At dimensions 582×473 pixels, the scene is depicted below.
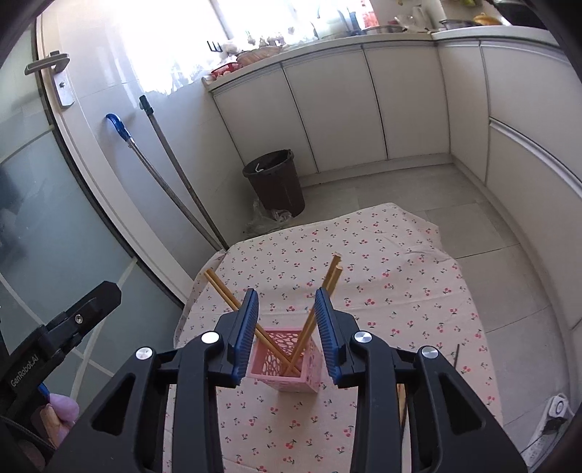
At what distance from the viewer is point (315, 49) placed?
74.4 cm

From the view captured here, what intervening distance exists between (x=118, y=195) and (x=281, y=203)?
75.9 centimetres

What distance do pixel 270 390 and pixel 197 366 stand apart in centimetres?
31.9

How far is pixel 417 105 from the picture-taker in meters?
0.83

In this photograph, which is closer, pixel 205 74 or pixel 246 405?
pixel 246 405

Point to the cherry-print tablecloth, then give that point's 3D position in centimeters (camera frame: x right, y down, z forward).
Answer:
(400, 277), at (21.2, 6.8, 37.8)

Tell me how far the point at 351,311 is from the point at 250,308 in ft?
1.03

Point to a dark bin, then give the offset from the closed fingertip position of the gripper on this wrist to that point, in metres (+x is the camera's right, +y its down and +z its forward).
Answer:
[275,182], offset (-0.055, -0.295, 0.846)

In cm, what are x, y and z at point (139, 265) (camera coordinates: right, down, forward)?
(-33.6, 5.7, 42.6)

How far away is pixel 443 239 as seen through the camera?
70.1 cm

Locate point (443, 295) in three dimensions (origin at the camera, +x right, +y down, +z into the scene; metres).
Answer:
(0.278, 0.098, 0.318)

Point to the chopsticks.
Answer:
(327, 287)

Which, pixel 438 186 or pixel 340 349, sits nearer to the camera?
pixel 340 349

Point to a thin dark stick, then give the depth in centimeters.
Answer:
[456,358], 23.1 centimeters

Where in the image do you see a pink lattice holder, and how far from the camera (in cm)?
(287, 368), 27.7 cm

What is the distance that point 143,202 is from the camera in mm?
549

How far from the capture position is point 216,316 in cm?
46.7

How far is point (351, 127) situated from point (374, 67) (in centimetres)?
34.9

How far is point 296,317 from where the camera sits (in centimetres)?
40.3

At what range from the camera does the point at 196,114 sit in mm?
843

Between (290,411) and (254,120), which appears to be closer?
(290,411)

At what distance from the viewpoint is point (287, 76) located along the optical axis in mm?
865
